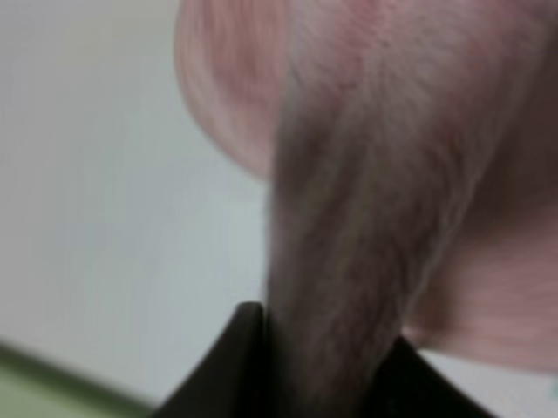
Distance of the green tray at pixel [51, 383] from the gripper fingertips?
210 mm.
